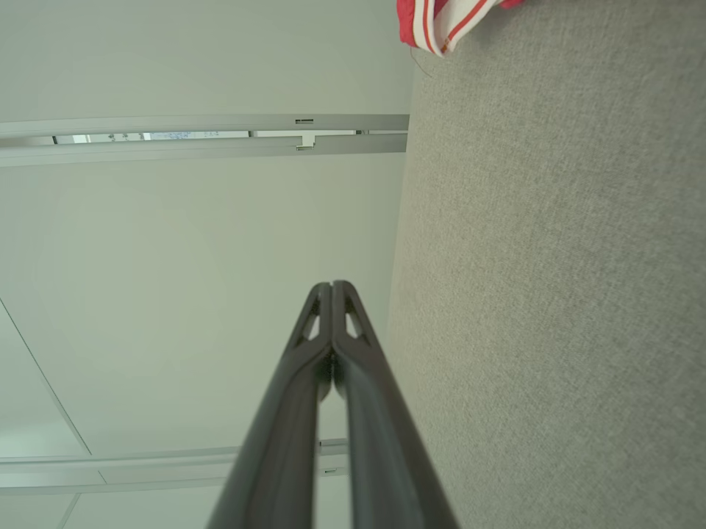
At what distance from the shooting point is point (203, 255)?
2.513 ft

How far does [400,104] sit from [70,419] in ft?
3.890

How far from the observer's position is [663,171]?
137mm

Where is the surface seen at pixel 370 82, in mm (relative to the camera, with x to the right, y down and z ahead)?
(31, -337, 674)

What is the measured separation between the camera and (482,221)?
9.96 inches

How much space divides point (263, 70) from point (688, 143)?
0.641 metres

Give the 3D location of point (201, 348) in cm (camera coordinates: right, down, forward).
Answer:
(-38.4, 21.4, 89.1)

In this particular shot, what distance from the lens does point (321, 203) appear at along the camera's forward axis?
769 millimetres

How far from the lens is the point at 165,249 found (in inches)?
29.17

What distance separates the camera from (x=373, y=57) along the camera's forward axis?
0.652 m

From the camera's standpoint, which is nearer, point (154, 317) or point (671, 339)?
point (671, 339)

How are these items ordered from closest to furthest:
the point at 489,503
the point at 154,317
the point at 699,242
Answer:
1. the point at 699,242
2. the point at 489,503
3. the point at 154,317

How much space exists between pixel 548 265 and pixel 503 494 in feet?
0.554

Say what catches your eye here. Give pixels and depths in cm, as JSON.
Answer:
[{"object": "garment", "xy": [437, 18], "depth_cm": 22.3}]

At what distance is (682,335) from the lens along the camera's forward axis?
13.7 centimetres

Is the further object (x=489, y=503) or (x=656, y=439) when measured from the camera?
(x=489, y=503)

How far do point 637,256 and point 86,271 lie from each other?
35.48 inches

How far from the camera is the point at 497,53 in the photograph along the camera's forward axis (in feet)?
0.739
